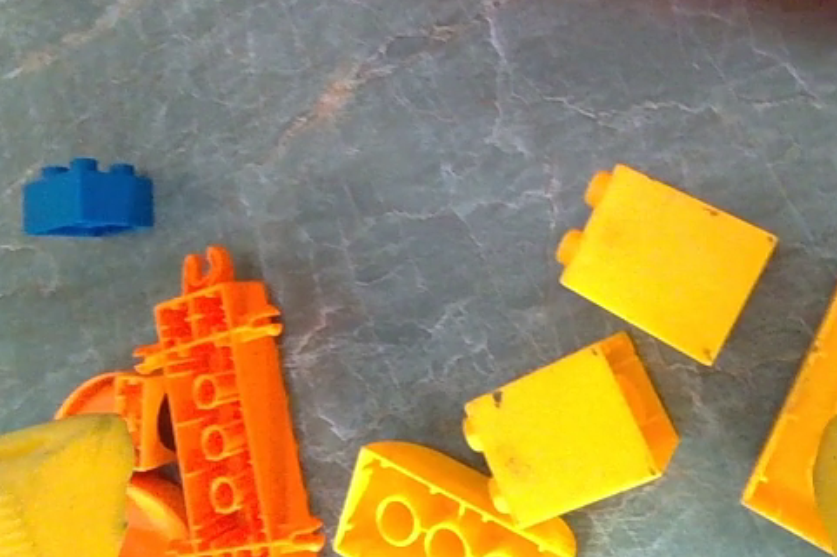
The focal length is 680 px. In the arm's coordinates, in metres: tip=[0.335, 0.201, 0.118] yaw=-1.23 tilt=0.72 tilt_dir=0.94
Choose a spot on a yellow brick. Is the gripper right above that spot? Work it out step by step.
Yellow brick: pixel (665, 260)
Where the gripper would land: (610, 378)
Gap right in the picture ≈ 0.013 m
Gap up in the picture ≈ 0.026 m
Picture right, in the arm's axes = (cos(yaw), sin(yaw)) = (cos(-1.23), sin(-1.23)) = (0.334, -0.942)
Picture up, in the arm's axes = (-sin(yaw), cos(yaw)) = (0.942, 0.334)
Move = gap right * picture right + gap up * picture up = 0.013 * (0.334, -0.942) + 0.026 * (0.942, 0.334) = (0.029, -0.004) m
New position = tip + move = (0.335, 0.201) + (0.029, -0.004) = (0.364, 0.197) m
Length of the move = sqrt(0.029^2 + (-0.004)^2) = 0.029 m
Lined up (within 0.02 m)? 0.029 >= 0.02, so no
